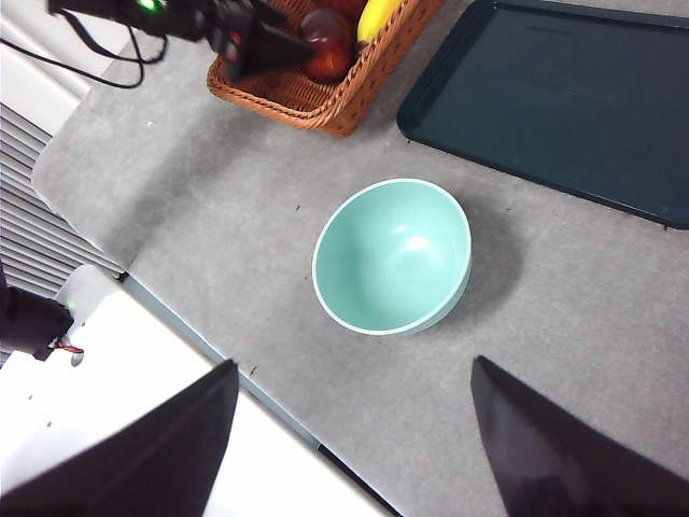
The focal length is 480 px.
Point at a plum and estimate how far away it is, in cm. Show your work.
Pixel: (328, 49)
Edge pixels: (309, 45), (354, 45)
Apparent size = 354 - 309 = 45 px
True size: about 4.3 cm
Distance = focal length * true size / apparent size = 480 * 4.3 / 45 = 45.9 cm
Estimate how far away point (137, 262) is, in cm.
54.0
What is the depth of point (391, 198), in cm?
36.2
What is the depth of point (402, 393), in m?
0.355
